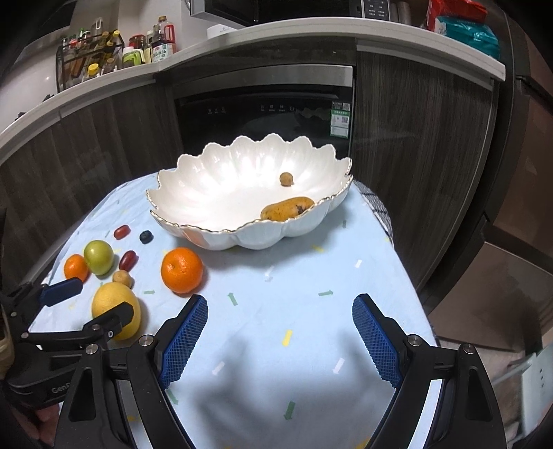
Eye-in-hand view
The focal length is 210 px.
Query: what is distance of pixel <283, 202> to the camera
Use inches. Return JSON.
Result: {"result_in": 9.2}
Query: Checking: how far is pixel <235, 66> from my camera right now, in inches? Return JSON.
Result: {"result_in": 16.3}
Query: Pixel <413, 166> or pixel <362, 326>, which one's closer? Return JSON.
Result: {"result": "pixel <362, 326>"}
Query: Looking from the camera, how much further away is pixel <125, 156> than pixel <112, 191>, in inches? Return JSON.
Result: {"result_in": 5.3}
